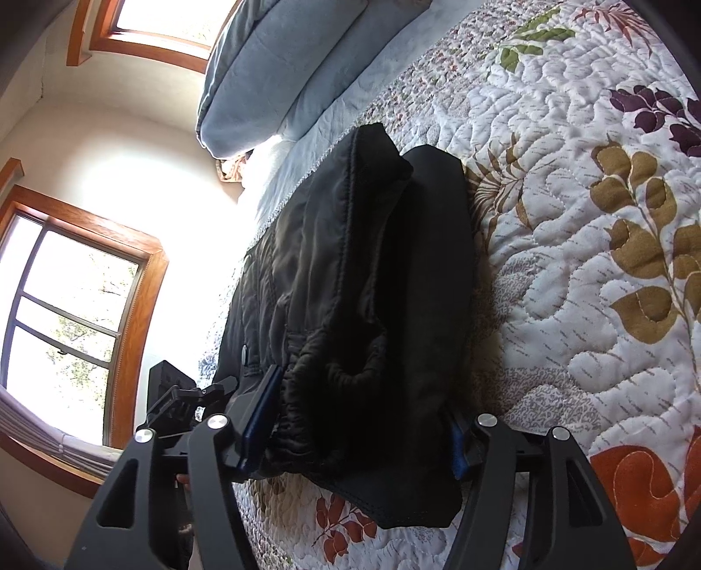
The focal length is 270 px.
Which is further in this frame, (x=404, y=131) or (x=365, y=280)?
(x=404, y=131)

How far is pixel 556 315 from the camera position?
0.086 m

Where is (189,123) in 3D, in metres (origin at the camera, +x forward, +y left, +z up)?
(1.580, 1.350, 1.463)

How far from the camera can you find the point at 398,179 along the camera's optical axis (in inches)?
4.81

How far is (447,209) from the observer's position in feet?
0.414

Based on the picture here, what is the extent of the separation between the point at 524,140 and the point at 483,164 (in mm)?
35

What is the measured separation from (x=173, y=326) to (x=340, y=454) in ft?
5.220

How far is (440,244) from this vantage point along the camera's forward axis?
0.119 metres

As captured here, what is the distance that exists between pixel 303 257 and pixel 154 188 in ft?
6.600

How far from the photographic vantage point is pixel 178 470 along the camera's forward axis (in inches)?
2.39

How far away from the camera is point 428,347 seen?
105 millimetres

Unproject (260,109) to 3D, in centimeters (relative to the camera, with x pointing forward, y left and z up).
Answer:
(58.7, 25.6, 53.3)

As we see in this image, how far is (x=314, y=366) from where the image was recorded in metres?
0.101

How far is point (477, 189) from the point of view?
0.144 meters

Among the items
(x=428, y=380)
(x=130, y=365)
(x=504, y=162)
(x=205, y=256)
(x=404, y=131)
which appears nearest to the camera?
(x=428, y=380)

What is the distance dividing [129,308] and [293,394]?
1699 millimetres

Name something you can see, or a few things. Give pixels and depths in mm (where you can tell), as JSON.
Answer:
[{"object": "pants", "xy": [364, 281], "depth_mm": 108}, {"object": "quilt", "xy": [592, 263]}]

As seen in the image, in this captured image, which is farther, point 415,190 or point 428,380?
point 415,190
